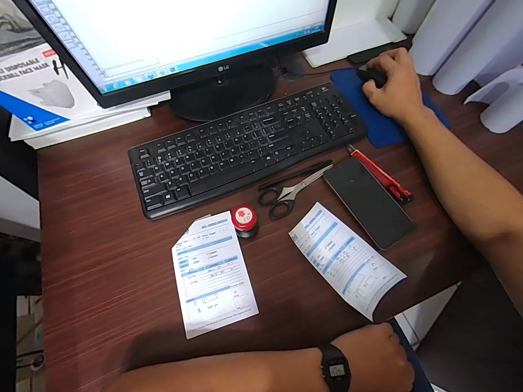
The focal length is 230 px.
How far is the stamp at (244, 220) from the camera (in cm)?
34.1
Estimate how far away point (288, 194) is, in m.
0.397
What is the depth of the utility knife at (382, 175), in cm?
40.8
